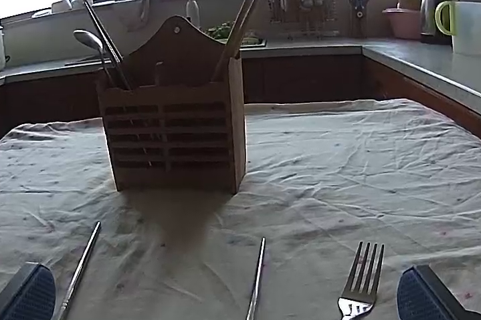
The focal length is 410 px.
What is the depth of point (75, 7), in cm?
202.9
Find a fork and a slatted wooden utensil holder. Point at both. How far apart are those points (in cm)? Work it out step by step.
Fork: at (357, 299), depth ~ 24.8 cm
Slatted wooden utensil holder: at (175, 130), depth ~ 42.4 cm
Offset in the image plane ~ 18.1 cm
Depth offset = 42.4 - 24.8 = 17.6 cm
Total distance = sqrt(offset in the image plane**2 + depth offset**2) = sqrt(18.1**2 + 17.6**2) = 25.2 cm
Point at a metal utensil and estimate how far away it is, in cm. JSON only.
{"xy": [75, 280], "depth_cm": 28.9}
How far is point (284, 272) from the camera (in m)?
0.288
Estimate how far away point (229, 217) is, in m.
0.377
